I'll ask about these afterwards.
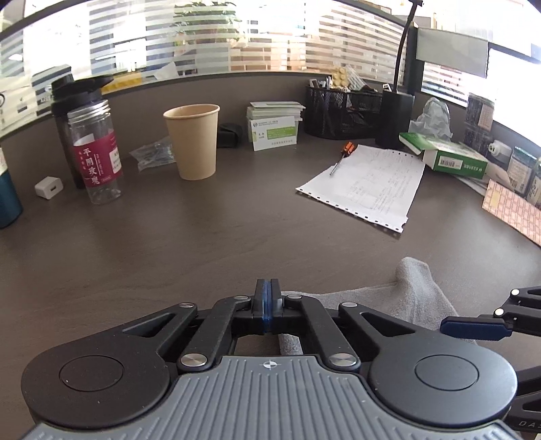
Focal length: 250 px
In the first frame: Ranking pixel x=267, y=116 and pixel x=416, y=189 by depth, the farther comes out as pixel x=267, y=116.
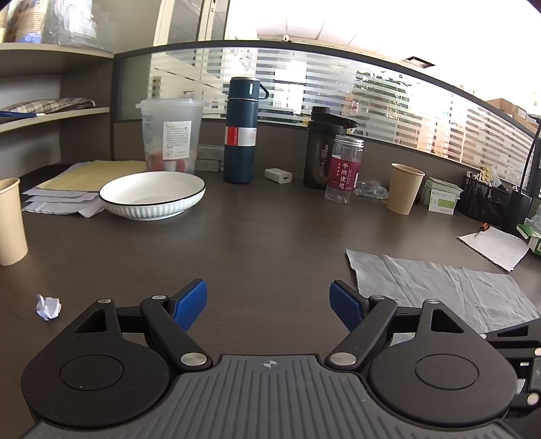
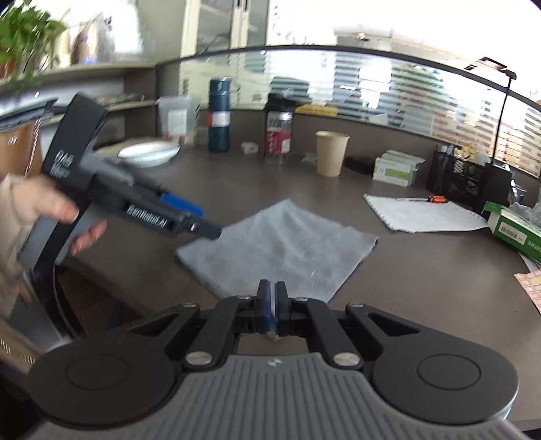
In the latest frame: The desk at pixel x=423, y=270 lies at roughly 9.6 in from the camera.
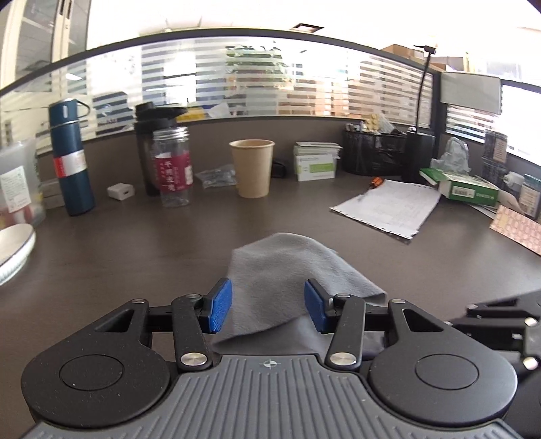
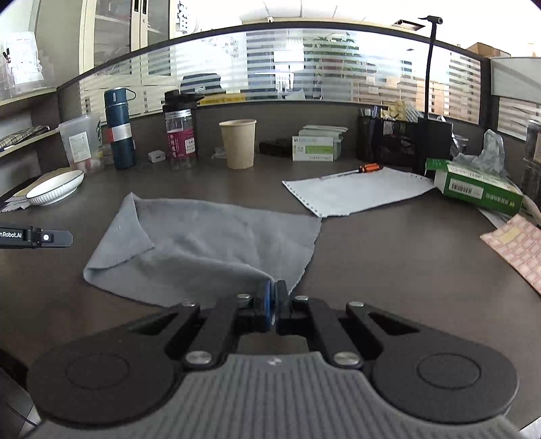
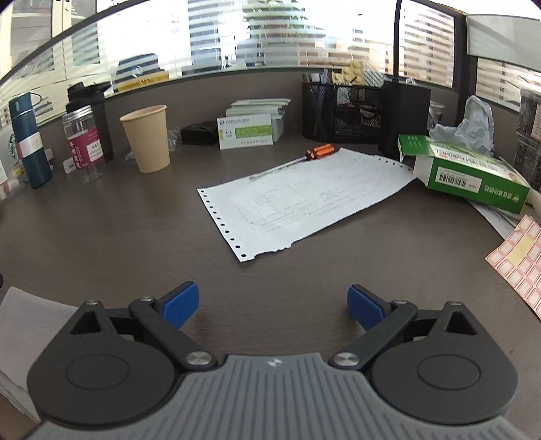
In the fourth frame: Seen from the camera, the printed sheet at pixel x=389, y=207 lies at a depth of 15.5 in.
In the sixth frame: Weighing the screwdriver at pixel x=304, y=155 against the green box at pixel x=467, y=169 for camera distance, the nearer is the green box.
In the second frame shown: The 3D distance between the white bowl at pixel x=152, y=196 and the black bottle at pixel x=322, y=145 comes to 13.9 in.
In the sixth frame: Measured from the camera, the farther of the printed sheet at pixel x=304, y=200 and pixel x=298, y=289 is the printed sheet at pixel x=304, y=200.
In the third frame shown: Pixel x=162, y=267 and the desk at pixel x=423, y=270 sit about 10.9 in from each other.
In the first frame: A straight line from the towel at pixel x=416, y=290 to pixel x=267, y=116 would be 14.4 in long.
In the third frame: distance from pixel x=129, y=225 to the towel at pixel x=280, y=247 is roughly 7.7 in
